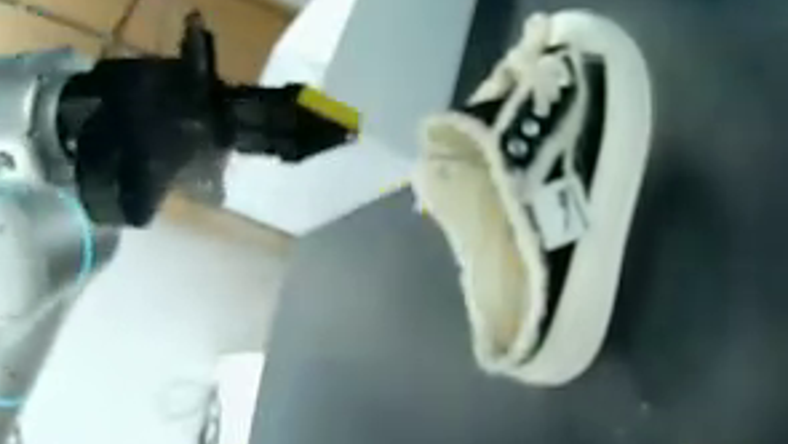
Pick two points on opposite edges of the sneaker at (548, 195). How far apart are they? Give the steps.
True span ≈ 13.8 cm
Endpoints: (418, 166), (632, 214)
Apparent span = √((632 − 418)² + (214 − 166)²) = 219 px
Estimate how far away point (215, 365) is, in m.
1.532
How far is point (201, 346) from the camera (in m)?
1.516
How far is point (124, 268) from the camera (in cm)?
140.9
